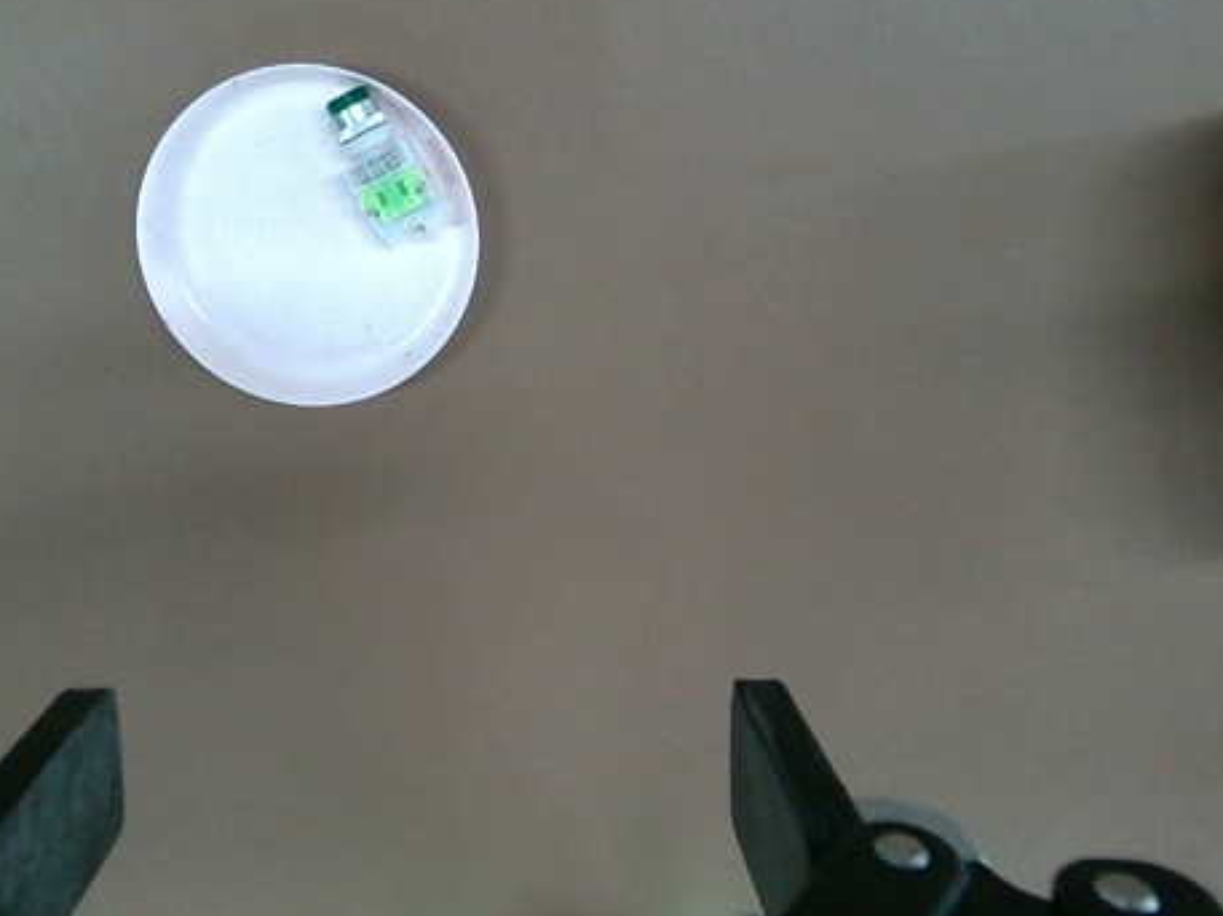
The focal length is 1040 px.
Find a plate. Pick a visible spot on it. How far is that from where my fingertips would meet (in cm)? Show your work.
Where the fingertips would meet: pixel (433, 706), depth: about 16.4 cm
Plate: pixel (271, 277), depth: about 57.7 cm
Forward = object depth - fingertip depth = 57.7 - 16.4 = 41.3 cm
Right of the fingertips: about -11.5 cm
Down from the fingertips: about -8.3 cm
Straight-line distance = sqrt(forward^2 + right^2 + down^2) = sqrt(41.3^2 + (-11.5)^2 + (-8.3)^2) = 43.7 cm
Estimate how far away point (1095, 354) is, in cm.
57.0
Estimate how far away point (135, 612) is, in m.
0.628
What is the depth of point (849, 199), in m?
0.557
